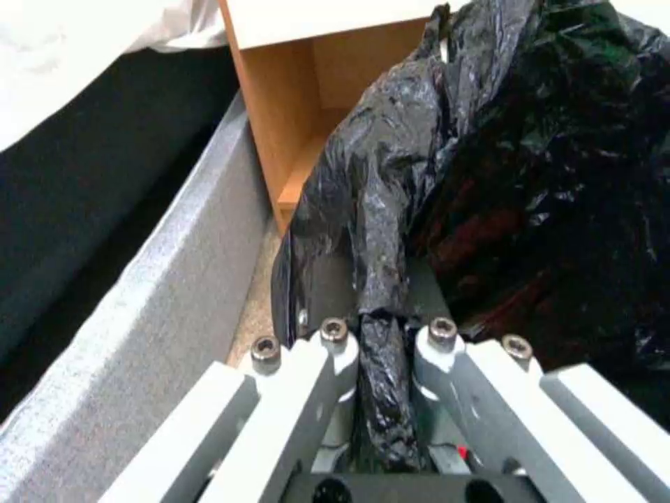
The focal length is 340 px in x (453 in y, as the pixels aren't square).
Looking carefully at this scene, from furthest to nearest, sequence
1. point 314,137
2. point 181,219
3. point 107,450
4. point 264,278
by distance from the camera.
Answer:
point 314,137, point 264,278, point 181,219, point 107,450

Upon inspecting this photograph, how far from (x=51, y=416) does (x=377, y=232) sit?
0.331m

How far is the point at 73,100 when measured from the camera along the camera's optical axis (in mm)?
331

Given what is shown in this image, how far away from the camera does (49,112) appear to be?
0.968ft

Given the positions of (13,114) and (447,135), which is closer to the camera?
(447,135)

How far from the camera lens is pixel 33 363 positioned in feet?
0.994

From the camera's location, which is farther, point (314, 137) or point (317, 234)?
point (314, 137)

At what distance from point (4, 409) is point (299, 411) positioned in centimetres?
35.4

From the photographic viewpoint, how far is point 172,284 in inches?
15.80

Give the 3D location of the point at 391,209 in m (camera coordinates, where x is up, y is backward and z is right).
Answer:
(0.010, -0.112, 0.019)

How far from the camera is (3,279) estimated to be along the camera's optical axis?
0.922ft

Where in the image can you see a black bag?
[531, 174]

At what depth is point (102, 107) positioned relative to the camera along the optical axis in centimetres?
36.3

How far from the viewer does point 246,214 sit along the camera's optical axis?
22.73 inches

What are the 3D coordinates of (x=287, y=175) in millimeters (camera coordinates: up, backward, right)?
(111, -664, -92)

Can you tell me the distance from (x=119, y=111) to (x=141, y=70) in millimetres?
58

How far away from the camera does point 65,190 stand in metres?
0.327

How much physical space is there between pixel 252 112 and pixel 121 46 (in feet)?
0.753
